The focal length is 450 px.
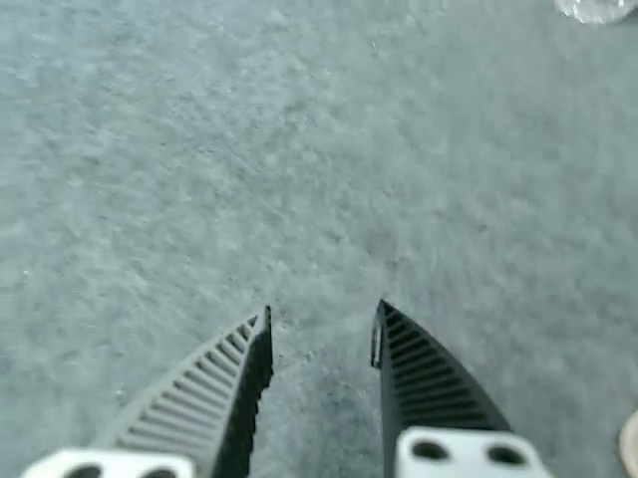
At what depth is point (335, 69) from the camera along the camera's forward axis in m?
0.243

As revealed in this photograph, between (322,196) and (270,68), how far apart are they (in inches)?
3.14

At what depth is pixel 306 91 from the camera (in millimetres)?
235

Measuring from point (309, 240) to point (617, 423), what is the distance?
14.9 cm

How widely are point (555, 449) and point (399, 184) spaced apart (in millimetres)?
127

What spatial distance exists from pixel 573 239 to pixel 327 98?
140 mm

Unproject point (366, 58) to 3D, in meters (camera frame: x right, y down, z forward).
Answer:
(0.031, -0.096, 0.249)

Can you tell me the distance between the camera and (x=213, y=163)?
21.3 centimetres

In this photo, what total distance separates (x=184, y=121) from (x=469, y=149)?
0.143 metres

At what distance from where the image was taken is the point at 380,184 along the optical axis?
21.7 centimetres

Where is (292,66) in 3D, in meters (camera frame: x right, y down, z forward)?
(-0.009, -0.089, 0.241)

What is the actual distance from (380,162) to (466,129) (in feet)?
0.173

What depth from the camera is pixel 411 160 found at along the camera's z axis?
0.224 metres

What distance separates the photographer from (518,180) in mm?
228

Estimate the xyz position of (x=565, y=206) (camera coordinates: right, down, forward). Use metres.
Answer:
(0.128, -0.013, 0.226)

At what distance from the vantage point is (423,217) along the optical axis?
0.212 m

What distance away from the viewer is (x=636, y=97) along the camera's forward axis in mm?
266

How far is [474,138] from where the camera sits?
0.772 feet
